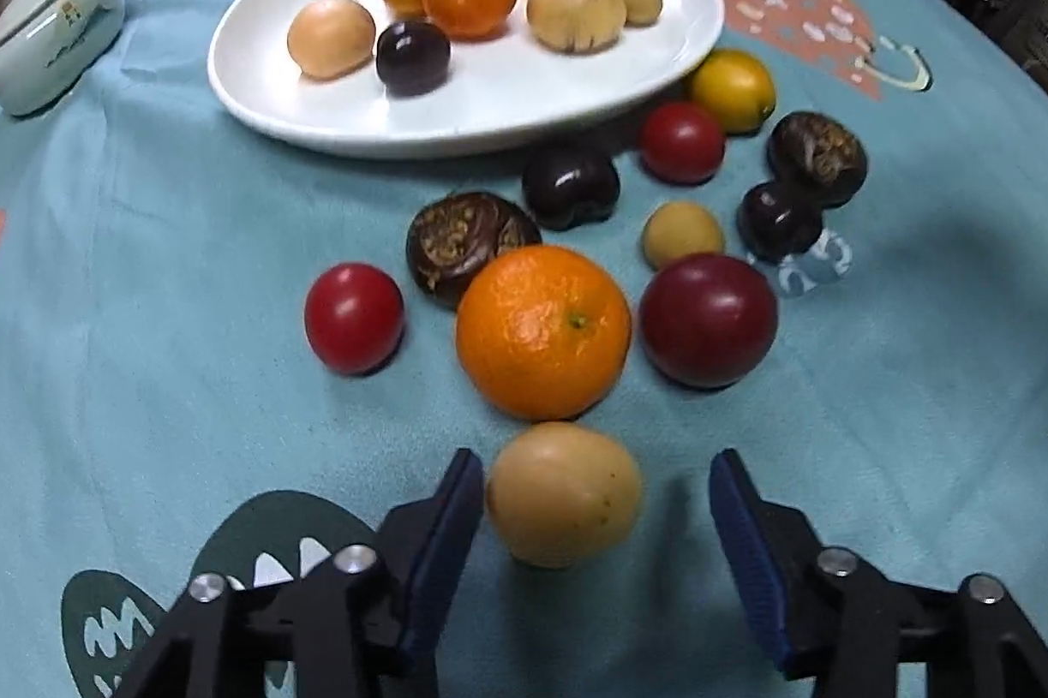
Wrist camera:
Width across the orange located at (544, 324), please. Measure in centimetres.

4.2 cm

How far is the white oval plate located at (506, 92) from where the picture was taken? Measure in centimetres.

20.3 cm

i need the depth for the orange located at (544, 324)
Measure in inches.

4.7 in

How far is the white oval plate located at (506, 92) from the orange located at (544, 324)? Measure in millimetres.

130 mm

